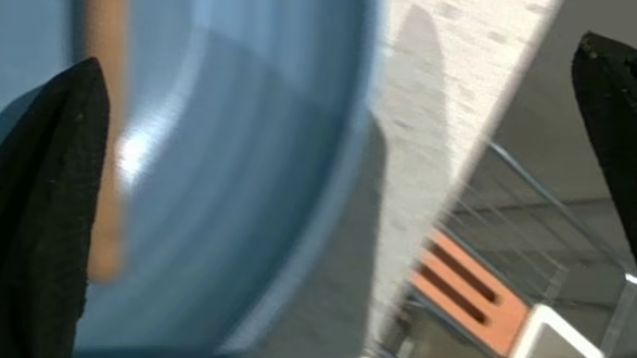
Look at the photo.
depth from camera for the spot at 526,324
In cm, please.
About 48.9 cm.
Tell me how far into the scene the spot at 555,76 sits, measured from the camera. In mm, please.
About 604 mm.
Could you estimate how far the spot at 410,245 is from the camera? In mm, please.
About 172 mm.
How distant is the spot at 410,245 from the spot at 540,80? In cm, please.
About 48.0 cm.
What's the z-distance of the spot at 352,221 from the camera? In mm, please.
About 171 mm.
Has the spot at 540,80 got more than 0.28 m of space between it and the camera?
Yes.
